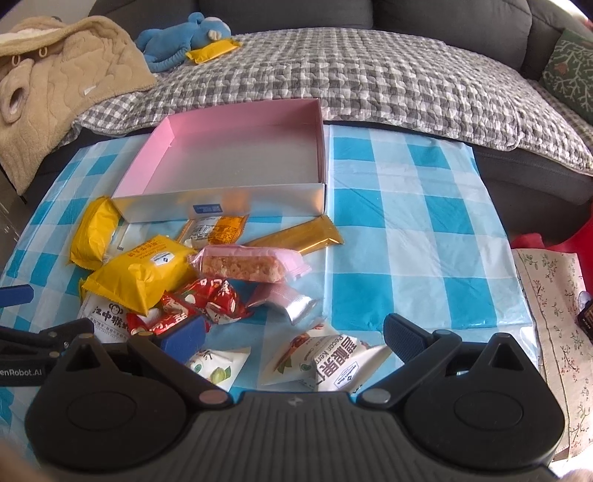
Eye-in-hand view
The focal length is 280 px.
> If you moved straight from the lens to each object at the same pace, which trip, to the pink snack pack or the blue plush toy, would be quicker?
The pink snack pack.
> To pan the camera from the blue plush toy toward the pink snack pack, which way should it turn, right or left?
Right.
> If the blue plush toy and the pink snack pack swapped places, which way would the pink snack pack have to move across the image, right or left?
Left.
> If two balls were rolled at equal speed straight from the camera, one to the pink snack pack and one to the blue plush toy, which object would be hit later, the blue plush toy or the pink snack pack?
The blue plush toy.
